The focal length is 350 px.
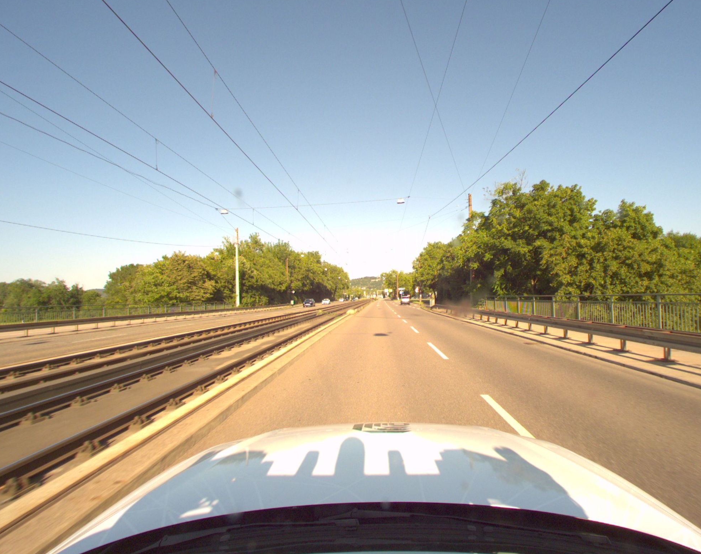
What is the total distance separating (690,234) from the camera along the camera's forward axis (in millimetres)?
43168

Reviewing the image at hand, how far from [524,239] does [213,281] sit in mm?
41155

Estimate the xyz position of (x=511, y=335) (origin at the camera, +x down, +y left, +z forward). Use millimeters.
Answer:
(2194, -6081, 12558)

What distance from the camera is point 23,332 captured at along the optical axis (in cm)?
1735

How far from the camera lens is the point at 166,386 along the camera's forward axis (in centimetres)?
619

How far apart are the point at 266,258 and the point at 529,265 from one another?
6272cm

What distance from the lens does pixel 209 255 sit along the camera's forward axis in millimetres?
60814

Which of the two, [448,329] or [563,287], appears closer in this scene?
[448,329]

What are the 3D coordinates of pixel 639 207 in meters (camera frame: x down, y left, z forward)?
(-4.72, -20.07, 22.77)

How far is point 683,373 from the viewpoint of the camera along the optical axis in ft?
18.6

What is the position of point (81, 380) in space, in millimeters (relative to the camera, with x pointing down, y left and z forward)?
(1779, 4619, 6311)

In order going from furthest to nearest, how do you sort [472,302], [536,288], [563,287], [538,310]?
[472,302] > [536,288] > [563,287] > [538,310]

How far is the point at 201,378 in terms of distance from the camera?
670cm

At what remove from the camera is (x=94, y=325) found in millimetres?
24835

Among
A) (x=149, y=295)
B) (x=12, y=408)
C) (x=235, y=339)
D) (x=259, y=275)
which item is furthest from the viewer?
(x=259, y=275)

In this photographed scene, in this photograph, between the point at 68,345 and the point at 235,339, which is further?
the point at 68,345

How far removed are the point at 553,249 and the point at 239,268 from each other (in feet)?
149

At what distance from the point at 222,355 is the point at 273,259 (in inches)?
2854

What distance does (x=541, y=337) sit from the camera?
11066mm

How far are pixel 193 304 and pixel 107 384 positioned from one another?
1675 inches

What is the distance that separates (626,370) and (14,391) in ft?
34.1

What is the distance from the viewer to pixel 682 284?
58.5 feet

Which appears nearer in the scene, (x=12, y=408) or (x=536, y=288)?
(x=12, y=408)
